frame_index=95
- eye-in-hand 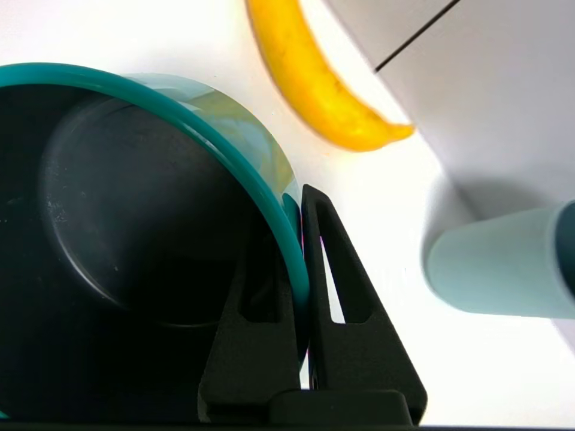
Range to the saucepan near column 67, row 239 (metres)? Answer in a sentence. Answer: I'd estimate 0.118 m.
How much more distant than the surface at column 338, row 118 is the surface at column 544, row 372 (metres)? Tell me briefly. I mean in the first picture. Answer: Looks like 0.099 m.
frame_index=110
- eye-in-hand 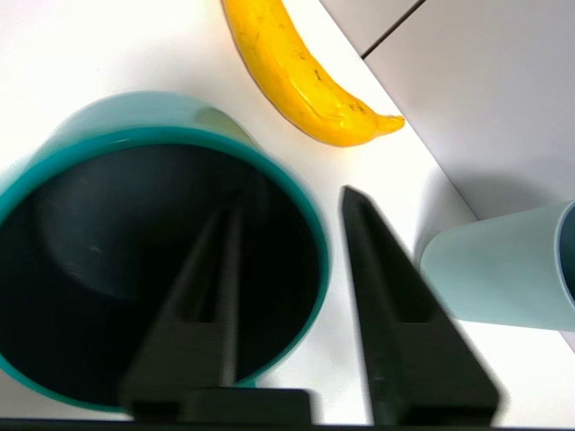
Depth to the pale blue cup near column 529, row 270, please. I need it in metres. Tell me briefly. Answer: Looks like 0.219 m.
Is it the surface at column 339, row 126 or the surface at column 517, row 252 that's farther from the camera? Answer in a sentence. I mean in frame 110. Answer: The surface at column 339, row 126 is farther.
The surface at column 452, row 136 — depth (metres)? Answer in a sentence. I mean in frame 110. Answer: I'd say 0.312 m.
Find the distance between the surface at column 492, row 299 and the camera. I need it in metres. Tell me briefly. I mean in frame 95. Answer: 0.281 m, roughly.
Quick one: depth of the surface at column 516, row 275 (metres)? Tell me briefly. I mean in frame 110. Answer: Estimated at 0.227 m.
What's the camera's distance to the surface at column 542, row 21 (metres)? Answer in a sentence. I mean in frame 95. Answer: It's roughly 0.244 m from the lens.
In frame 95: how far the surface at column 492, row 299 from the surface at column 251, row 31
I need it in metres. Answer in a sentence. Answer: I'd say 0.280 m.
